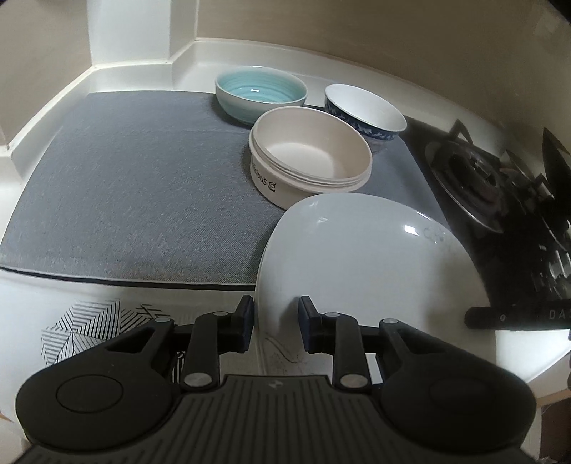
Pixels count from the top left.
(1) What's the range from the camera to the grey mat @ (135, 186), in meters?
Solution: 0.240 m
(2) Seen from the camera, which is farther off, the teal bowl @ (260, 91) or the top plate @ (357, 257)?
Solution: The teal bowl
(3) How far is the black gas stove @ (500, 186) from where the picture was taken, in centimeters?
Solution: 31.4 cm
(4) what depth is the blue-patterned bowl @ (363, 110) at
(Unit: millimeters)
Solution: 345 mm
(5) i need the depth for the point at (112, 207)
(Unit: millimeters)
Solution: 222 mm
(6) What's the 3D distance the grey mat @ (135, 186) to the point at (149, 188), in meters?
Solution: 0.016 m
